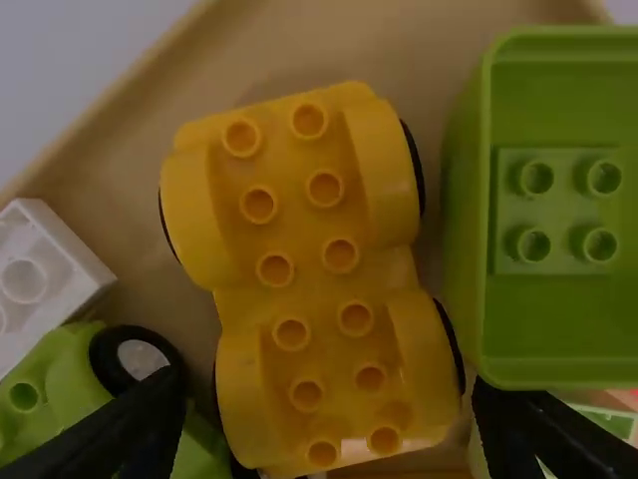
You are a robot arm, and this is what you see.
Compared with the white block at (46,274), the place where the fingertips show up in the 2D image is lower.
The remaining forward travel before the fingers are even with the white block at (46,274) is 2cm.
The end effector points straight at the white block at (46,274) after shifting 8cm left and 2cm up.
